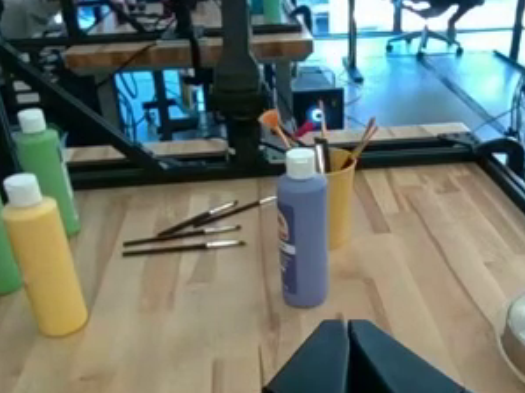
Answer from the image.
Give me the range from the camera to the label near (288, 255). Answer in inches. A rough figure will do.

It's roughly 22 inches from the lens.

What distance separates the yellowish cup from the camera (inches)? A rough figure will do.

Close to 25 inches.

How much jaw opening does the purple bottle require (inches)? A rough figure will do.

My estimate is 2 inches.

